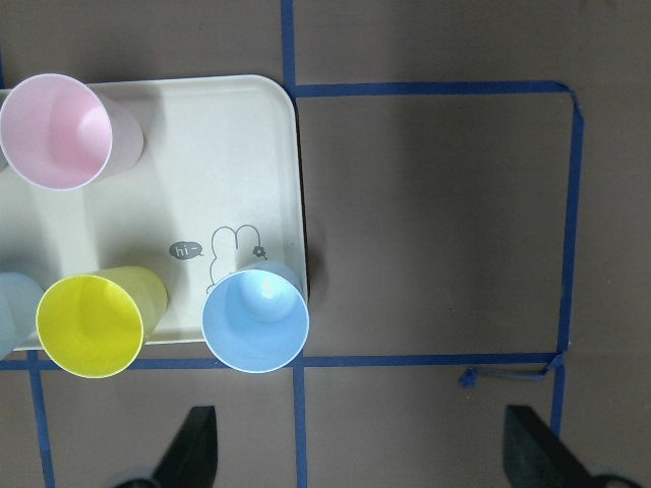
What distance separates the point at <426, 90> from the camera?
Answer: 39cm
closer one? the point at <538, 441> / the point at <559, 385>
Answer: the point at <538, 441>
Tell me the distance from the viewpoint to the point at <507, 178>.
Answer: 40cm
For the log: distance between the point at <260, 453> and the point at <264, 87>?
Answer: 33cm
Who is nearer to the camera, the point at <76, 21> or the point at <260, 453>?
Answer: the point at <76, 21>
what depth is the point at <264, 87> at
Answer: 38cm
